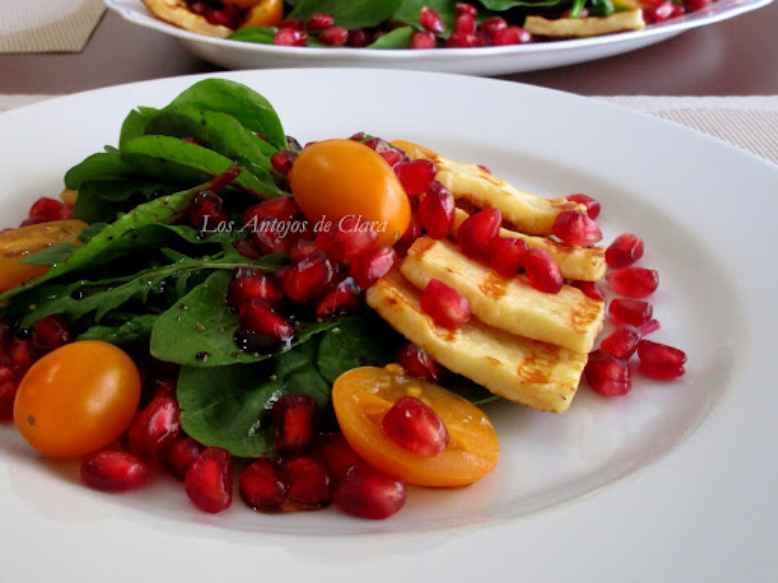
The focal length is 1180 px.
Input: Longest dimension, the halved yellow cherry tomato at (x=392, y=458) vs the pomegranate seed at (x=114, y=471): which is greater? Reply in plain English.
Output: I think the halved yellow cherry tomato.
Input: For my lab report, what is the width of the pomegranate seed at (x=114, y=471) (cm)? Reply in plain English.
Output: Around 0.8 cm across.
